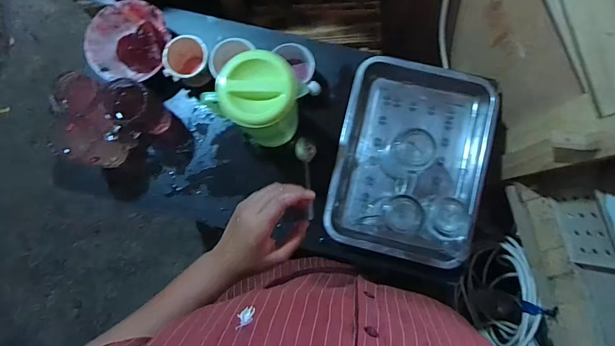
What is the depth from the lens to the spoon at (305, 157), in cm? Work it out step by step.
Edge pixels: (308, 139), (308, 219)
Physical size across the line of sight ≈ 14.9 cm
Size in the image = 219 - 139 = 80 px
Focal length ≈ 380 px
Depth = focal length · physical size / size in the image = 380 · 14.9 / 80 = 70.8 cm
